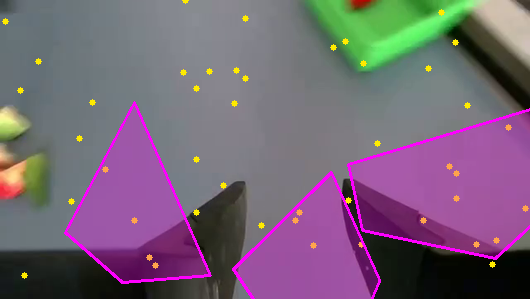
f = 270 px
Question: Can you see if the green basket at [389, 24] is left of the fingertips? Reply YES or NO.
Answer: NO

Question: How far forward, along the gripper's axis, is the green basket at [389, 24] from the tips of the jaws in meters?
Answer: 0.218

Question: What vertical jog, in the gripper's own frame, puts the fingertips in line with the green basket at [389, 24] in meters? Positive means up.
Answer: +0.080

